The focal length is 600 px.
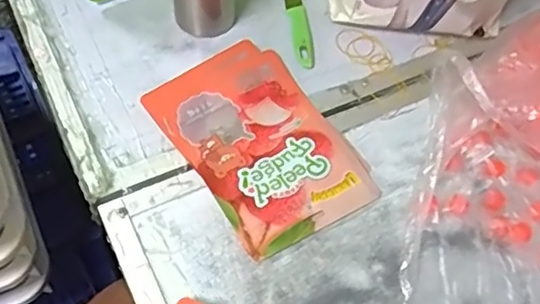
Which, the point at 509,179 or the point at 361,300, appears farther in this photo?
the point at 509,179

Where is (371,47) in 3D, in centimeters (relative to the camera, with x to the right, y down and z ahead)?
(12.6, -13.0, 74.8)

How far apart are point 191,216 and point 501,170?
335 mm

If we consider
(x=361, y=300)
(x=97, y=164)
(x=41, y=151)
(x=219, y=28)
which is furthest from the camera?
(x=41, y=151)

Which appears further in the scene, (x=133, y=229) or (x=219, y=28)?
(x=219, y=28)

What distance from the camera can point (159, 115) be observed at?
2.165 feet

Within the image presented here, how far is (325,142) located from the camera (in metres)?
0.650

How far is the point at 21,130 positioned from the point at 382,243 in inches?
23.87

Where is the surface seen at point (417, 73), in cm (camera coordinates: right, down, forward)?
(17.9, -9.5, 73.2)

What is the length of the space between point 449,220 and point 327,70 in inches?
8.99

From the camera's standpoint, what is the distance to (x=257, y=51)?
71.2cm

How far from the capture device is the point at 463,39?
74.7 cm

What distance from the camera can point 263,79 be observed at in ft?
2.285

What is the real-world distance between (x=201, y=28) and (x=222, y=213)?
0.859 ft

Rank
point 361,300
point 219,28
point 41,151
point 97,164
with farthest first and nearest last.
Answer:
point 41,151 → point 219,28 → point 97,164 → point 361,300

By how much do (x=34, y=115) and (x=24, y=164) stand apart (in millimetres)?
98

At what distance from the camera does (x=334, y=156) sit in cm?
63.8

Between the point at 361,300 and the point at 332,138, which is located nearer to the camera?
the point at 361,300

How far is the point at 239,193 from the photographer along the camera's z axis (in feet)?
2.032

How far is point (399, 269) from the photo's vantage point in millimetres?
583

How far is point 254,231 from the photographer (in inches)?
23.42

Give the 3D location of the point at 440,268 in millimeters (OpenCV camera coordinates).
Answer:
(167, 114, 588)

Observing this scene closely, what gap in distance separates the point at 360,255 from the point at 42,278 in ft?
1.325
